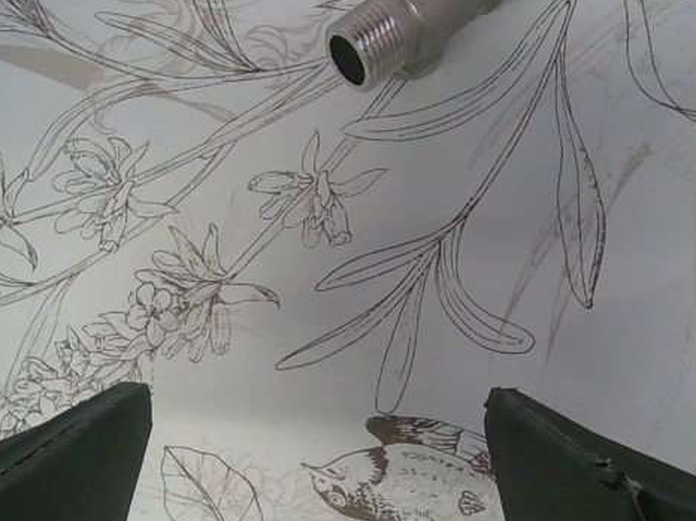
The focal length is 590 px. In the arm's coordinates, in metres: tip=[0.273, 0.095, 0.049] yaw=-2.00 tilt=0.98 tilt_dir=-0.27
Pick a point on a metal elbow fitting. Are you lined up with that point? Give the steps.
Metal elbow fitting: pixel (396, 33)
Going straight down, the gripper lands at: (339, 394)
Gap right in the image ≈ 0.024 m
Gap up in the image ≈ 0.096 m
Image right, in the arm's axes = (cos(yaw), sin(yaw)) = (cos(-2.00), sin(-2.00)) = (-0.416, -0.909)
Image up, in the arm's axes = (-sin(yaw), cos(yaw)) = (0.909, -0.416)
Move = gap right * image right + gap up * image up = 0.024 * (-0.416, -0.909) + 0.096 * (0.909, -0.416) = (0.077, -0.062) m
New position = tip + move = (0.273, 0.095) + (0.077, -0.062) = (0.350, 0.033) m
Distance to move = sqrt(0.077^2 + (-0.062)^2) = 0.099 m
Lined up (within 0.02 m)? 0.099 >= 0.02, so no
